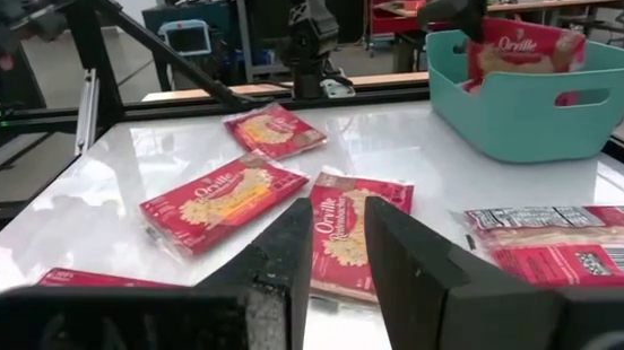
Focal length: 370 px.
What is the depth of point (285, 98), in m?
0.68
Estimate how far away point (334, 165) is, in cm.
47.3
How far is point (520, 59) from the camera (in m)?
0.47
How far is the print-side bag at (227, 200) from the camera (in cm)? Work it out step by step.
Physical size ≈ 16.1 cm
Edge pixels: (159, 234), (290, 171)
Size in the image = sqrt((290 - 159)^2 + (234 - 171)^2) = 145 px
Distance from the camera = focal length * physical size / size in the image = 370 * 16.1 / 145 = 41.1 cm
